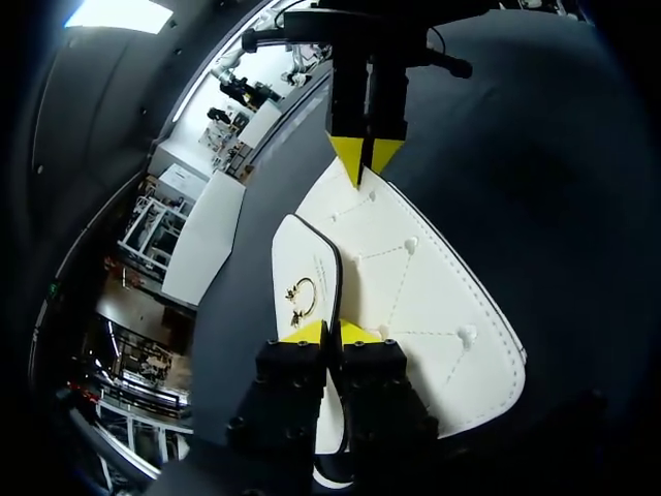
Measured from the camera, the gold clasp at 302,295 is 5.7 inches away.
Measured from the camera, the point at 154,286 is 107.9 inches away.
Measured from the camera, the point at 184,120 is 161.1 inches away.
